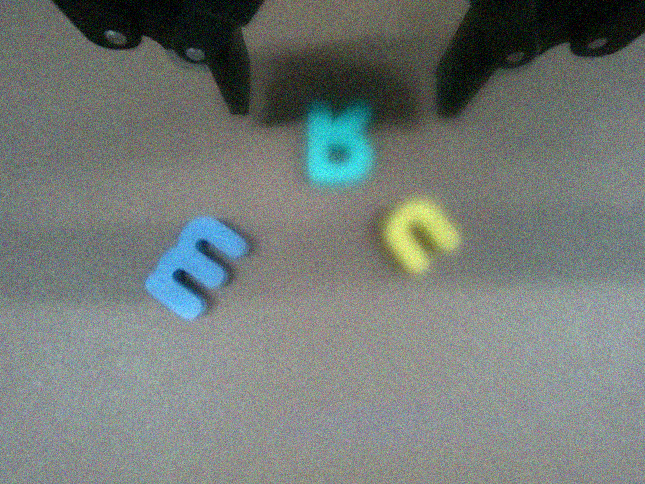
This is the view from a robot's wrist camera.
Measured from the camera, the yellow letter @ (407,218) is 148 mm away.
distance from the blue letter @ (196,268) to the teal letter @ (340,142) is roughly 74 mm
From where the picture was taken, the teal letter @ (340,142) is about 154 mm away.
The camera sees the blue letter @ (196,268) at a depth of 146 mm.
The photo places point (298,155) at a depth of 161 mm.
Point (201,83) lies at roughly 167 mm from the camera.
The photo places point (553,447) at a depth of 140 mm.
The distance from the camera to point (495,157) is 160 mm.
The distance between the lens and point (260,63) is 169 mm.
